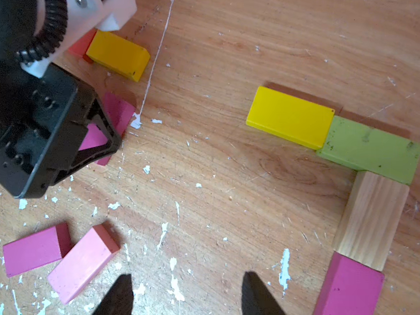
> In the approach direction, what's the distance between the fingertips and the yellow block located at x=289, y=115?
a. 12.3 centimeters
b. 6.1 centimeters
a
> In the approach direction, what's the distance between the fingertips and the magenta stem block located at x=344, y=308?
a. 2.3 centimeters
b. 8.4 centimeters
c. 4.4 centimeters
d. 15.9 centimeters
c
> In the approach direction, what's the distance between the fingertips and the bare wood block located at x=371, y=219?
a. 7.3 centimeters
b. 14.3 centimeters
a
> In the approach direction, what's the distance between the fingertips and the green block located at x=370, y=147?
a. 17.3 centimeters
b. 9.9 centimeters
b
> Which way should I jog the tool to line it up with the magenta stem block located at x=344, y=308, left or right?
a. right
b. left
a
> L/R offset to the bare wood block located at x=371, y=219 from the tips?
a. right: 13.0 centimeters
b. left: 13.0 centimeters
a
